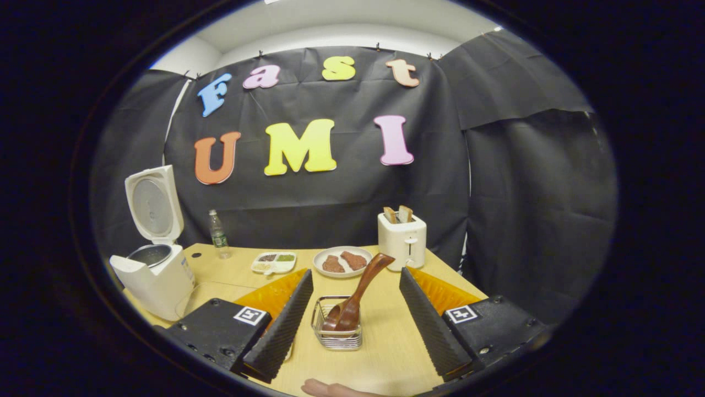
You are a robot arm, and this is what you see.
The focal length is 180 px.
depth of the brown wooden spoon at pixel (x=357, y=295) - 24.0 centimetres
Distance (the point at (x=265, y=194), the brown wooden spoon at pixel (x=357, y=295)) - 71.3 centimetres
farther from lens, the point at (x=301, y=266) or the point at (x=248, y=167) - the point at (x=248, y=167)
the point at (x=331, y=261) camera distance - 56.4 centimetres
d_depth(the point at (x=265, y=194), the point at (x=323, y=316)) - 51.7 centimetres
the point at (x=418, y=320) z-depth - 8.7 centimetres
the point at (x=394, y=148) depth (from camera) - 81.4 centimetres
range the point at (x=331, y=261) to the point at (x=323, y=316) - 30.8 centimetres
